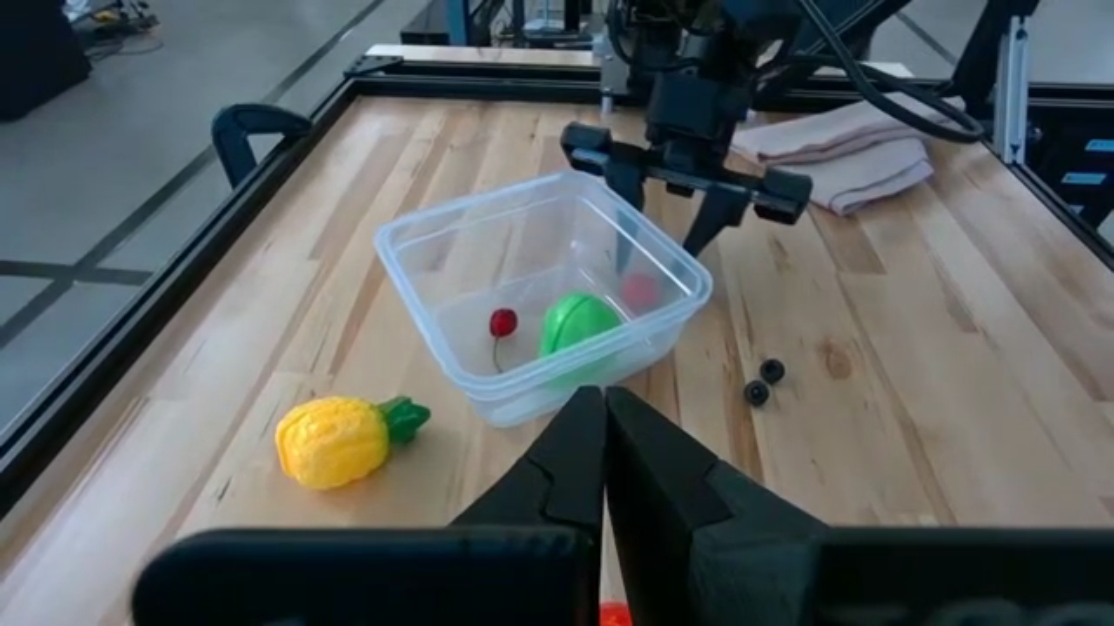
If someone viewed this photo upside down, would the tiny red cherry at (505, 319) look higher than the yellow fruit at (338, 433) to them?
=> No
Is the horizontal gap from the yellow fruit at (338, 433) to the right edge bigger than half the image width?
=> Yes
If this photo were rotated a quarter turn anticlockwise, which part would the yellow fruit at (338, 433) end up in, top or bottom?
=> Bottom
